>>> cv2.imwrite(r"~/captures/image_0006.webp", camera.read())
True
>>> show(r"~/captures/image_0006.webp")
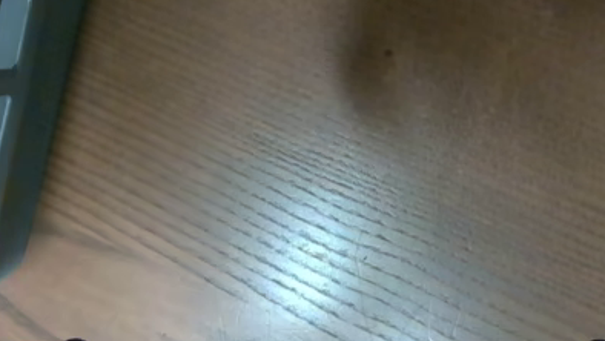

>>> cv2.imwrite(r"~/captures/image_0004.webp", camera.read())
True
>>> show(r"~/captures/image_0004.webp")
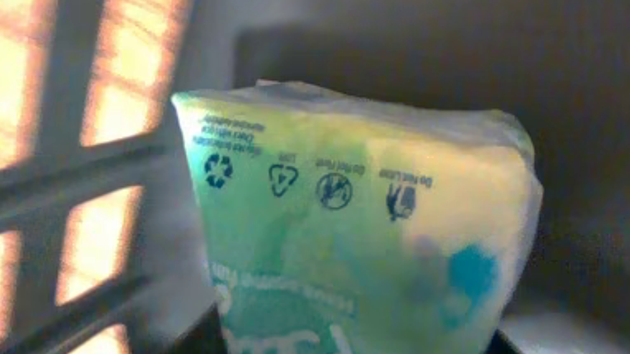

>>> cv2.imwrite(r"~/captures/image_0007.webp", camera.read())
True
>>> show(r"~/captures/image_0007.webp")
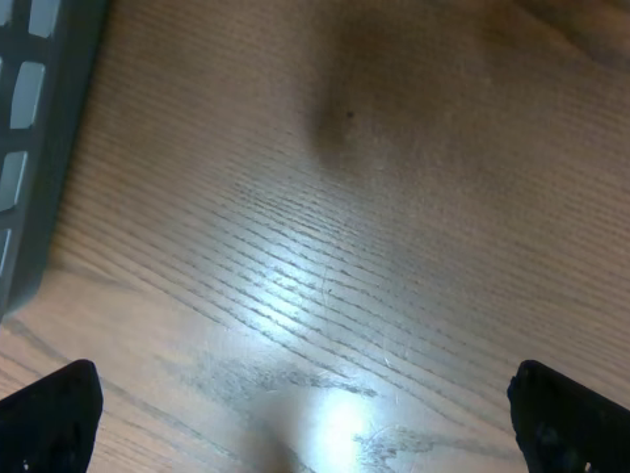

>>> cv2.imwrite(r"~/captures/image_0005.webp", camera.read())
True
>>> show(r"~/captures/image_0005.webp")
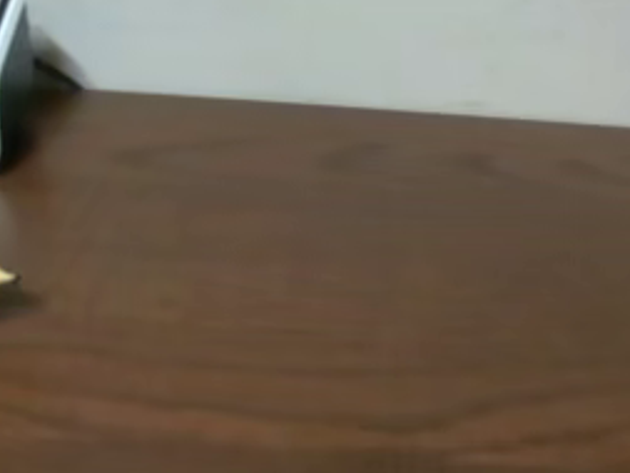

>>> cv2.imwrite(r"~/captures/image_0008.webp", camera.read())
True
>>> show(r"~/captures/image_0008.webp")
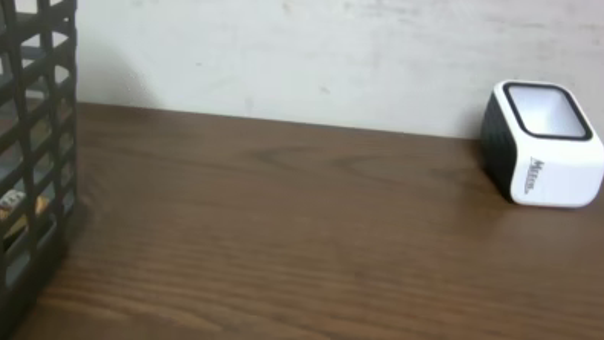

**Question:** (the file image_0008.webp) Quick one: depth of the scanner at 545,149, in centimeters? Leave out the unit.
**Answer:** 47.1

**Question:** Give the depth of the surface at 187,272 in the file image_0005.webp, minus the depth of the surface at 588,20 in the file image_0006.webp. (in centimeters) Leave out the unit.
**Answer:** 23.5

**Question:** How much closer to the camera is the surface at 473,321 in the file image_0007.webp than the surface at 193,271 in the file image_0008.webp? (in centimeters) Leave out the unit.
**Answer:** 14.5

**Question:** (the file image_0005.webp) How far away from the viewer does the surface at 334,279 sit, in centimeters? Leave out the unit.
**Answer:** 41.3

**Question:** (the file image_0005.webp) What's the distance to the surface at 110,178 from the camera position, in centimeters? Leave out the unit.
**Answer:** 49.3

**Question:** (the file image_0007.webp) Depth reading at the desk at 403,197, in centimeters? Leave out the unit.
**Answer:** 20.2

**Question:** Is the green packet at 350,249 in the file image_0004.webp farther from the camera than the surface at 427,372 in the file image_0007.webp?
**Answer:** no

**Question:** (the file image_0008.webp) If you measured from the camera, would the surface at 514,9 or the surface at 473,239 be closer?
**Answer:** surface at 473,239

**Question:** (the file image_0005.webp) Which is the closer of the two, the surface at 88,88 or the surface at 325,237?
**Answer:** surface at 325,237

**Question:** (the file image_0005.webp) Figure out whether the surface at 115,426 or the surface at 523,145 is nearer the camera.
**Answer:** surface at 115,426

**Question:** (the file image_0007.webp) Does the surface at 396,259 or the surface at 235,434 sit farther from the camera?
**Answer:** surface at 235,434

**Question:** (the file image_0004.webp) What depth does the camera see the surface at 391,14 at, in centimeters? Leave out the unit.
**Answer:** 8.7

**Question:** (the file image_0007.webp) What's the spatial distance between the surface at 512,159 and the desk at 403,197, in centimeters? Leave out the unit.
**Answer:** 5.0

